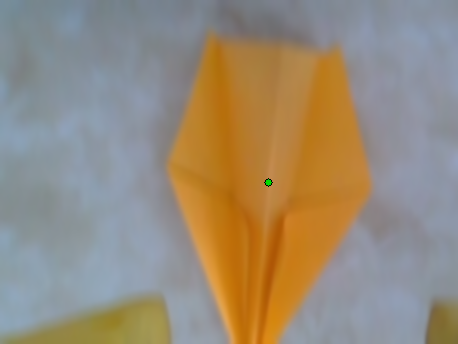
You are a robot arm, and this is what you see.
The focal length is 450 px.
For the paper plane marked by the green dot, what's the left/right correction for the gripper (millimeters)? left by 16 mm
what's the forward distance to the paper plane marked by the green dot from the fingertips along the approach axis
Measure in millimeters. 148 mm
